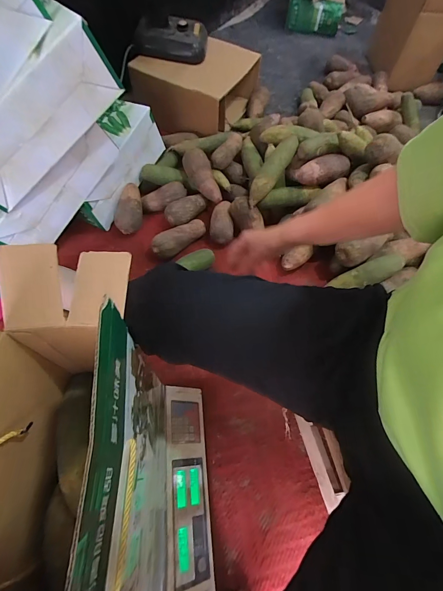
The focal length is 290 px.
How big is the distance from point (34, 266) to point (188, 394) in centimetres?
40.6

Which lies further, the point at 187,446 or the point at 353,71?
the point at 353,71

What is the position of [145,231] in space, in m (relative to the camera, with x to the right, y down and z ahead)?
(-0.233, -0.196, 0.899)

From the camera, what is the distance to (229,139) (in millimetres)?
930

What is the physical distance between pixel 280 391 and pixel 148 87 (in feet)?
3.568

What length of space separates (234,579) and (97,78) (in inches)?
36.97

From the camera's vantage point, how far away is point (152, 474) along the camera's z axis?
0.482m

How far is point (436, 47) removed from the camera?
117.0cm

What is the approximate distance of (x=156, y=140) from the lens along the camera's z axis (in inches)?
36.86

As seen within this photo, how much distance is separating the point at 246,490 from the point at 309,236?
493 millimetres

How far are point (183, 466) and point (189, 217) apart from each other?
0.619 m

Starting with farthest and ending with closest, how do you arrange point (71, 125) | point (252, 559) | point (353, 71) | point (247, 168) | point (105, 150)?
1. point (353, 71)
2. point (247, 168)
3. point (105, 150)
4. point (71, 125)
5. point (252, 559)

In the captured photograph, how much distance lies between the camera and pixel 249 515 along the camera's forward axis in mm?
550

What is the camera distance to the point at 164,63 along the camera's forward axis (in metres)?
1.019

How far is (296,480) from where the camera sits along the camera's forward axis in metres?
0.583

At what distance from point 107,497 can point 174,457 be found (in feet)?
1.097

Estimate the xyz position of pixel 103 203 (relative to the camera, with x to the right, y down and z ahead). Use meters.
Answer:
(-0.331, -0.256, 0.817)

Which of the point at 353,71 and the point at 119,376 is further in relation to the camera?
the point at 353,71

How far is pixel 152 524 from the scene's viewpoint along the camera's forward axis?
43.7 cm

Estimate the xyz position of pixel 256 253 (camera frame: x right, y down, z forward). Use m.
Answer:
(0.061, -0.075, 0.516)

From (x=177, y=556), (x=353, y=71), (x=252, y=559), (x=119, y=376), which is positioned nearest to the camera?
(x=119, y=376)

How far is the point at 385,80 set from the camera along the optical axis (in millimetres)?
1194

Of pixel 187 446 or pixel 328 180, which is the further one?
pixel 328 180
